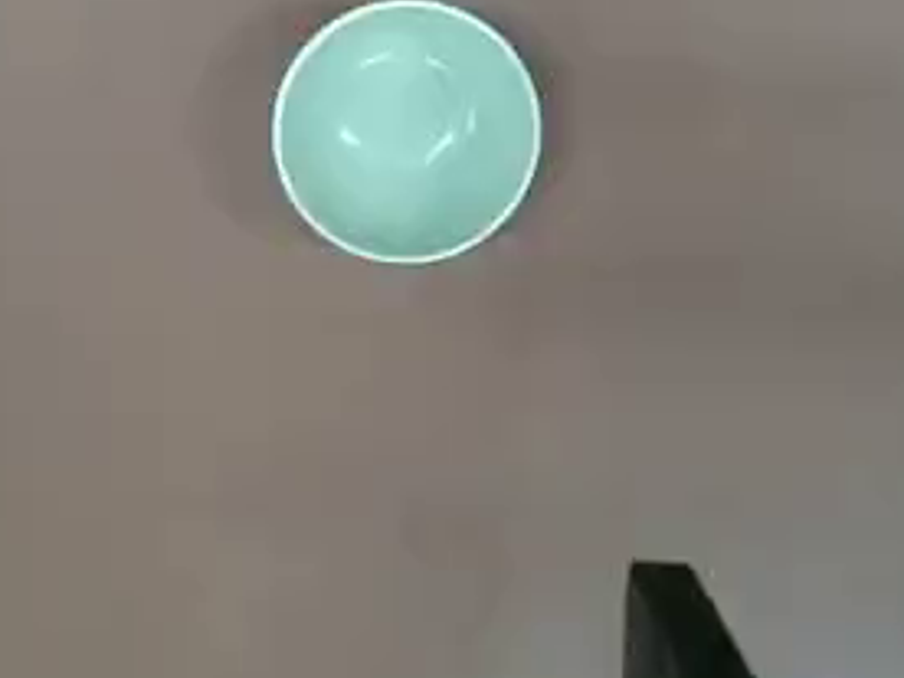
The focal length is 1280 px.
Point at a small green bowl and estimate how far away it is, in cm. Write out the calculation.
Position in the image: (407, 132)
Edge pixels: (273, 131), (542, 131)
Size in pixels = 542 - 273 = 269 px
Physical size ≈ 12.3 cm
Distance = focal length * physical size / size in pixels = 1280 * 12.3 / 269 = 58.5 cm
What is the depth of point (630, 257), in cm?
63.8
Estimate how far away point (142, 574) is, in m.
0.671
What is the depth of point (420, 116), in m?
0.610
